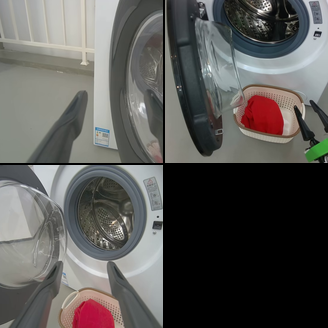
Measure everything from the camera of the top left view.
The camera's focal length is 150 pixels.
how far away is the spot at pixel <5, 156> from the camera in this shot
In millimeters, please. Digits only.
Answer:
786
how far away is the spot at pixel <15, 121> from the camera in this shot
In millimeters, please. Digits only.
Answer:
1026
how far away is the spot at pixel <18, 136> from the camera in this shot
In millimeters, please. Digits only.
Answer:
901
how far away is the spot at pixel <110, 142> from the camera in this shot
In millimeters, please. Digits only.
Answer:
696
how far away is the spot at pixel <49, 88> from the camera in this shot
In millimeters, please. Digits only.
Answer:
1390
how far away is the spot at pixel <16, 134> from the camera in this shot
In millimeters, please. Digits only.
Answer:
920
